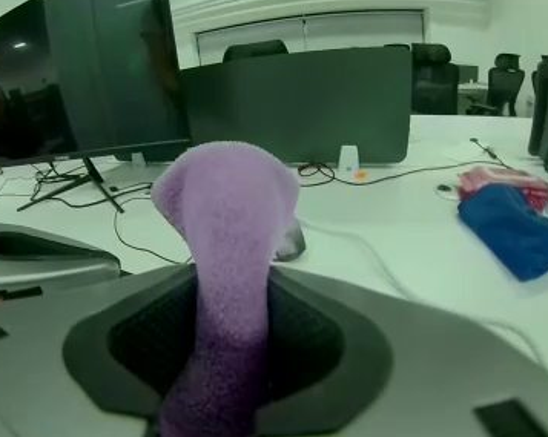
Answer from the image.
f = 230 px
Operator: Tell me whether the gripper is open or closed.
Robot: The gripper looks closed, holding something soft and purple.
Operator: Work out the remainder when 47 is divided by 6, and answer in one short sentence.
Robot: The remainder is 5.
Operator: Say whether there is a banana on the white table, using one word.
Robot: No
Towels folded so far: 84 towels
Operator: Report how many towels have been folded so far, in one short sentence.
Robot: 84 towels have been folded so far.
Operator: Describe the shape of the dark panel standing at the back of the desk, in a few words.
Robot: A wide rectangle
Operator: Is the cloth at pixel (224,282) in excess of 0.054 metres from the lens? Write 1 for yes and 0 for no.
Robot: 1
